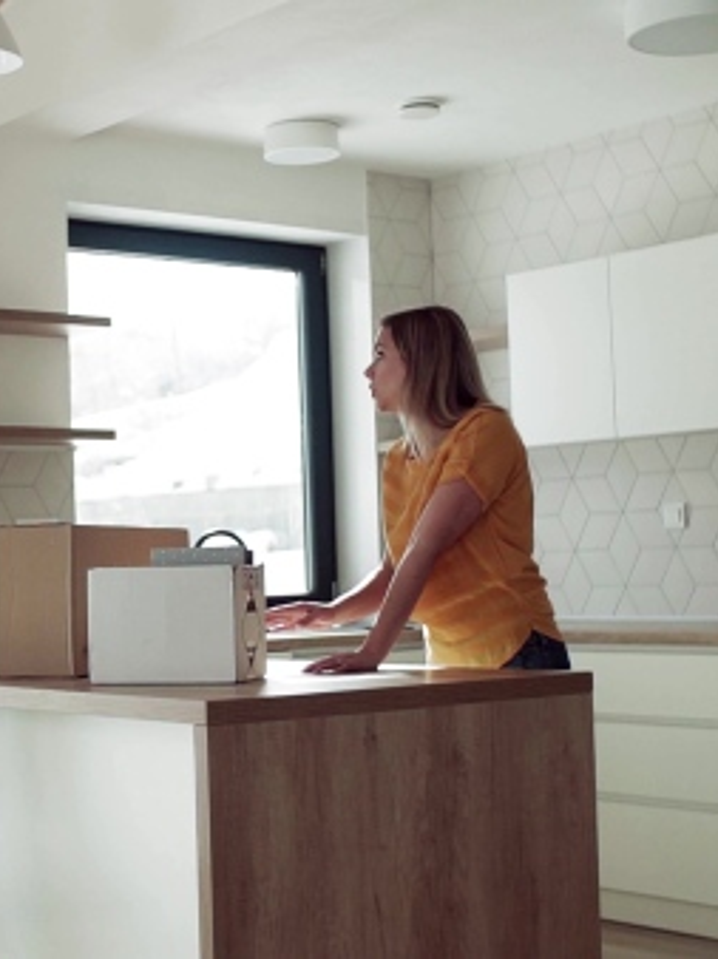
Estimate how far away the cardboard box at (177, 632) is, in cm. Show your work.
Edges: (87, 625), (264, 625)
Actual span ≈ 26.9 cm
Apparent span = 264 - 87 = 177 px
Focal length ≈ 1770 px
Distance from the camera = focal length · actual span / apparent span = 1770 · 26.9 / 177 = 269.0 cm
